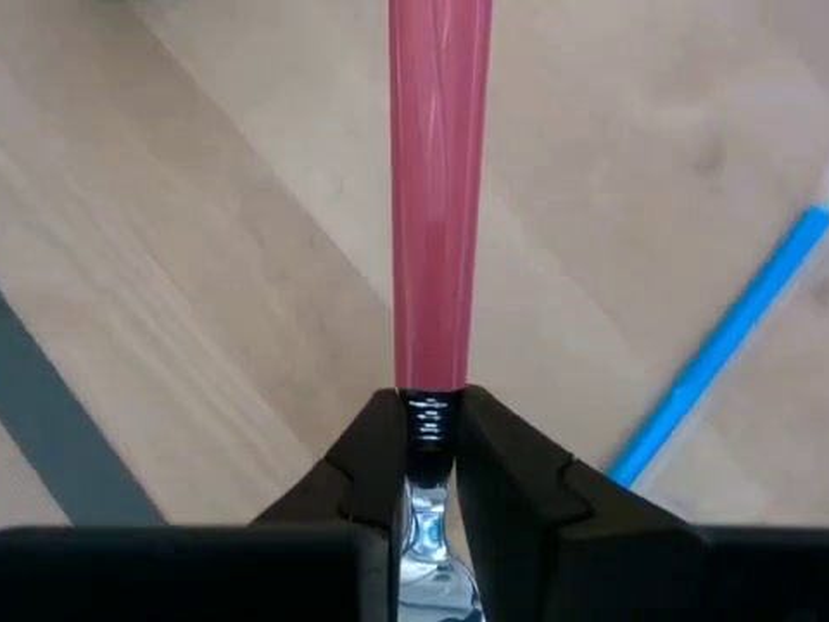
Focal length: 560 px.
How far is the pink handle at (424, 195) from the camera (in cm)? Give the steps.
Actual size ≈ 1.4 cm
Edges: (392, 195), (477, 195)
Size in pixels = 477 - 392 = 85 px
Distance = focal length · actual size / size in pixels = 560 · 1.4 / 85 = 9.2 cm
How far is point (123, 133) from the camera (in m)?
0.186
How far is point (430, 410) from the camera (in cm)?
9.8
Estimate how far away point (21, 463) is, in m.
0.178
